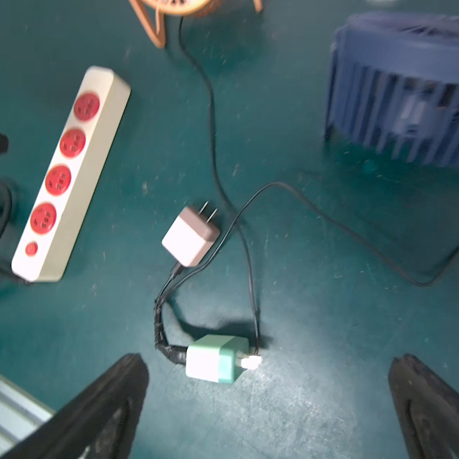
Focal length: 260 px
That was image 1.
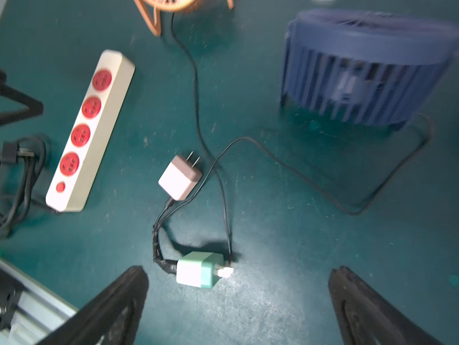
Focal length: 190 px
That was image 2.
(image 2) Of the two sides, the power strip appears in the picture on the left.
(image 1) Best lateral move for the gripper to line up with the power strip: left.
